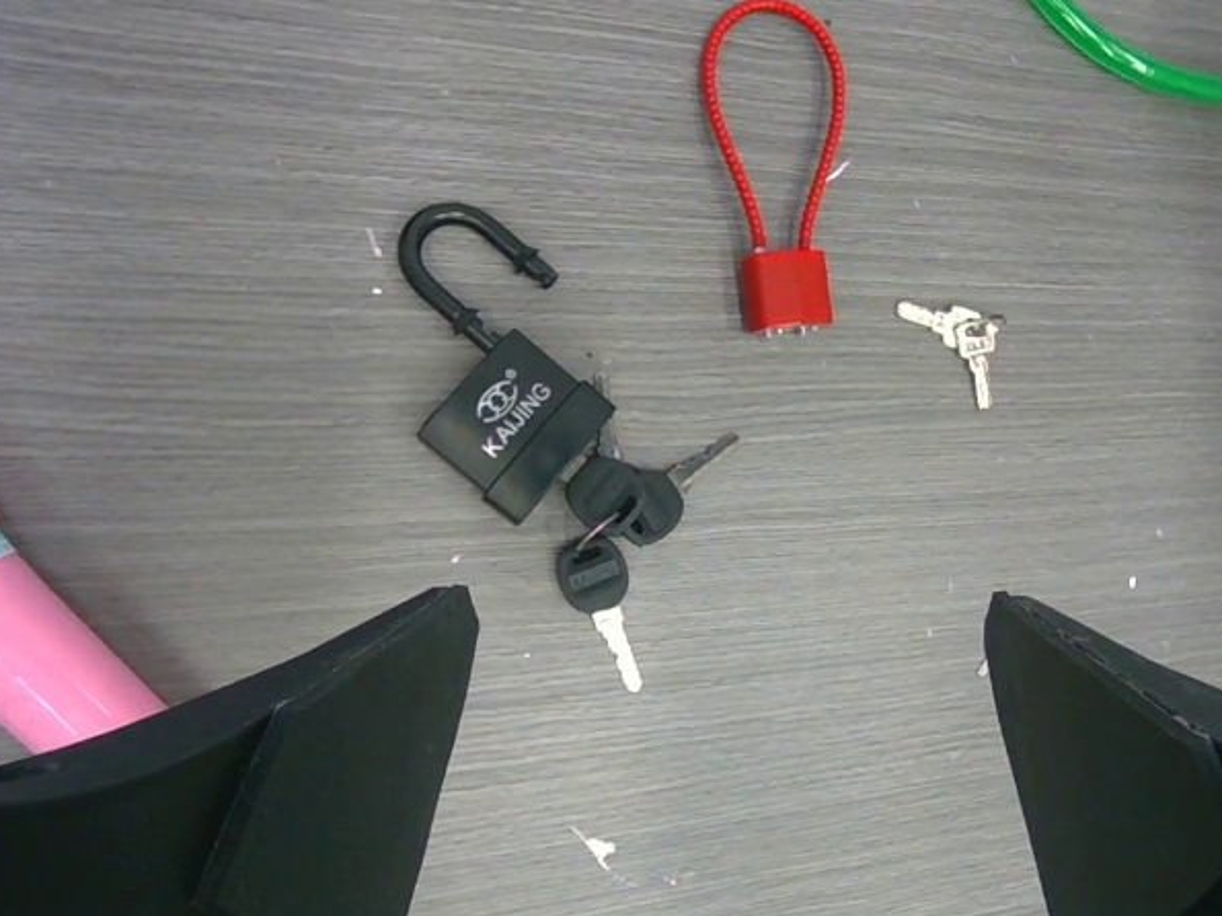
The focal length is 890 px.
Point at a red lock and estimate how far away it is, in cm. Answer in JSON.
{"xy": [783, 276], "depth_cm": 35.3}
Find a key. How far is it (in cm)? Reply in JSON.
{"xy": [588, 559], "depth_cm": 34.4}
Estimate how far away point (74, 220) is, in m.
0.29
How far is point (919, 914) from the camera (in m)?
0.40
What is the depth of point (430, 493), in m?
0.33
